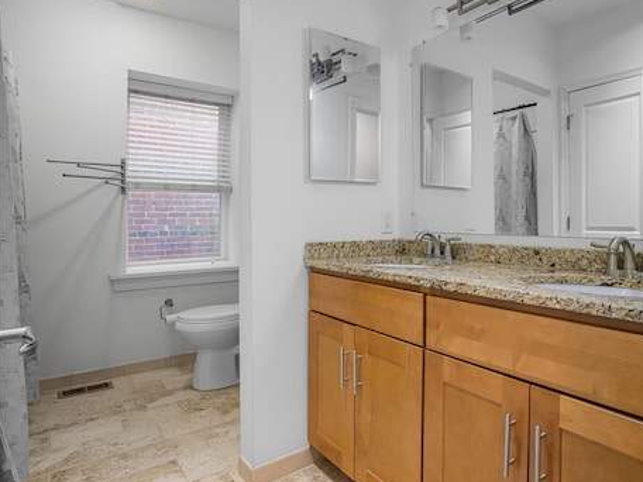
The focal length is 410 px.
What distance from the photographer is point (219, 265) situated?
3384 mm

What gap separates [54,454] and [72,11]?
2579mm

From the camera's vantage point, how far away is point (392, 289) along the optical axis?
1407 millimetres

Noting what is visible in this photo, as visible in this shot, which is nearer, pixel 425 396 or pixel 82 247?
pixel 425 396

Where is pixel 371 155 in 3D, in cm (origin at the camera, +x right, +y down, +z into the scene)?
(27, -44, 210)

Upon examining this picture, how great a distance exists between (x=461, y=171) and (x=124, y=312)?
2439 millimetres

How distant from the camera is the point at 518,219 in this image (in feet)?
5.57

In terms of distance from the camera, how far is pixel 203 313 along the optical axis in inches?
108

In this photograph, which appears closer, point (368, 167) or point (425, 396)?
point (425, 396)

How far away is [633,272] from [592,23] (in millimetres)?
914

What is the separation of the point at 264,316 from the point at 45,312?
5.82ft

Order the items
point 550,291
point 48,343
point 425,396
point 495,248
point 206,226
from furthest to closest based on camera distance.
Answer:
point 206,226
point 48,343
point 495,248
point 425,396
point 550,291

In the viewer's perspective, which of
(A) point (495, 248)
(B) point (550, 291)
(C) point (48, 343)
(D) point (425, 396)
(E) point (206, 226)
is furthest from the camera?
(E) point (206, 226)

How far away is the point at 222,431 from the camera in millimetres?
2220

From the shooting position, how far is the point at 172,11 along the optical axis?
9.65 feet

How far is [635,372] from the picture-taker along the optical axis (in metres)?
0.79

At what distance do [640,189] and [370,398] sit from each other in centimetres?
120

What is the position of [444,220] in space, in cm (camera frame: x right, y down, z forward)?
(63, -11, 203)

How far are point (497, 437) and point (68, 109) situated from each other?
3031 millimetres

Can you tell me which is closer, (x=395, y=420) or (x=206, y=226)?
(x=395, y=420)

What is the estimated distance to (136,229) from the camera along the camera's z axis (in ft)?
10.3

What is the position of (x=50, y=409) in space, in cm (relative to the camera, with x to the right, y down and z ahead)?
(-153, 96, 253)

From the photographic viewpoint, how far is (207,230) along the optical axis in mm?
3436
